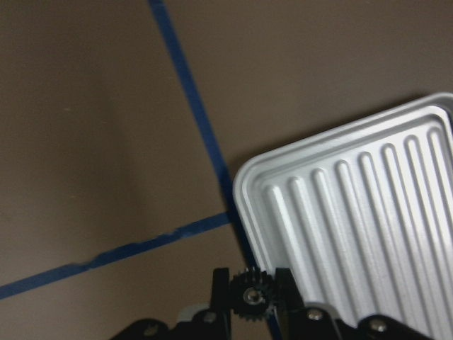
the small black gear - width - 18mm.
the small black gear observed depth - 138mm.
